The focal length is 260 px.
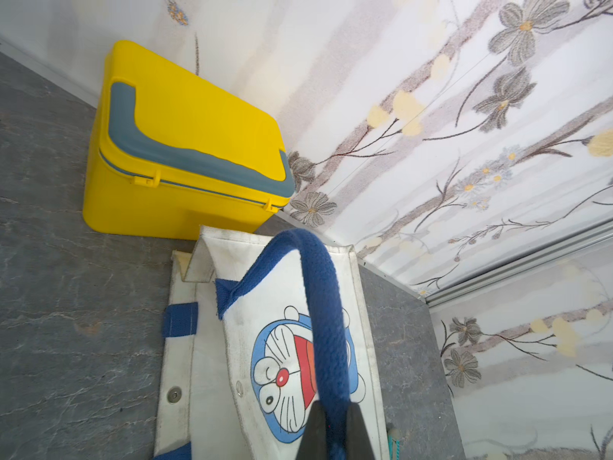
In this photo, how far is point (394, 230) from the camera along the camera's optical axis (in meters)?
0.655

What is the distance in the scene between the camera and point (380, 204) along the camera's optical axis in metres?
0.594

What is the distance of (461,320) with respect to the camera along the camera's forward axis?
77.4 centimetres

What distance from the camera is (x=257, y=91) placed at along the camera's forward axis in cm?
41.0

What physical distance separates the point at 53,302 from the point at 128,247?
0.259ft

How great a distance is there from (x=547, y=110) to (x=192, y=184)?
0.598 m

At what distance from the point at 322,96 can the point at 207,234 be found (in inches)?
11.14

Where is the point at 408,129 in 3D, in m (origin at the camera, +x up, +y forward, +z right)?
(0.174, 0.455, 0.191)

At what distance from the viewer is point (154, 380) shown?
0.298 metres

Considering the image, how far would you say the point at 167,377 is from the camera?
30.3 centimetres

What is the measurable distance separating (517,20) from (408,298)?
0.647 metres

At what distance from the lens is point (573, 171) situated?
1.668ft

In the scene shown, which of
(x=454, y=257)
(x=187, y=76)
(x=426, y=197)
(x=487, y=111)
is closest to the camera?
(x=187, y=76)

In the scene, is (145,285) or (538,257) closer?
(145,285)

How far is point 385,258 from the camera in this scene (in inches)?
28.48

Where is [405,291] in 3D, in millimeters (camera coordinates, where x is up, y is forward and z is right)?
(-178, 763, 308)

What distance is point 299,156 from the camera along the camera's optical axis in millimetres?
501

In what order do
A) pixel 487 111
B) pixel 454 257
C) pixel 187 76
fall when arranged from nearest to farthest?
pixel 187 76
pixel 487 111
pixel 454 257

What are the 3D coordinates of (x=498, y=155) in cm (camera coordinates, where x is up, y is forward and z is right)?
(14.5, 49.1, 40.2)

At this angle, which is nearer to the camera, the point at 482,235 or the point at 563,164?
the point at 563,164

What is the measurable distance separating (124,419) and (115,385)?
31mm

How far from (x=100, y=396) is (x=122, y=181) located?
19.3 centimetres

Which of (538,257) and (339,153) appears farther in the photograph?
(538,257)
